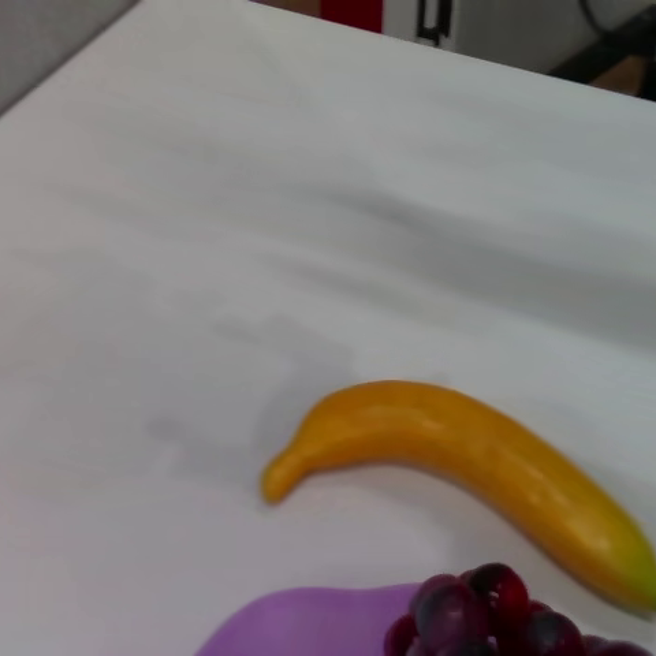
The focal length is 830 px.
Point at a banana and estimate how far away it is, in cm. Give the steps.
Pixel: (477, 466)
Endpoints: (298, 428), (641, 529)
Size in pixels = √((641 − 298)² + (529 − 428)²) = 358 px
Actual size ≈ 16.0 cm
Distance = focal length × actual size / size in pixels = 830 × 16.0 / 358 = 37.1 cm
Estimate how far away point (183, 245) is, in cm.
50.7
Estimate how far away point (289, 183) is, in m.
0.545
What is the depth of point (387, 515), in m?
0.394
